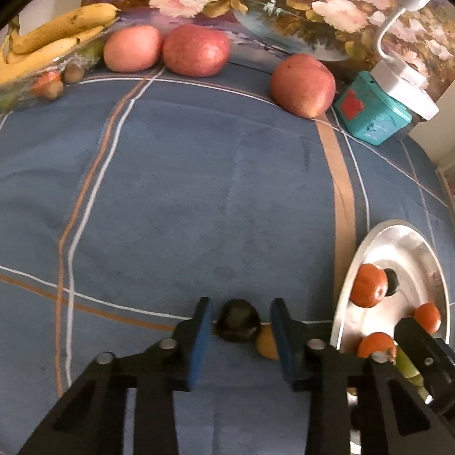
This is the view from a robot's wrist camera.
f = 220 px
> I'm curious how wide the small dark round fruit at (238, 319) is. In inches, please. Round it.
1 in
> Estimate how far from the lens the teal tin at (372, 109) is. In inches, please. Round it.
8 in
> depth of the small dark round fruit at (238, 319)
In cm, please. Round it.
12 cm
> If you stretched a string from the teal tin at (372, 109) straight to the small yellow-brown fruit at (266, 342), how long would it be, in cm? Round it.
29 cm
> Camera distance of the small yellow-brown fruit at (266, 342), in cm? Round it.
12 cm
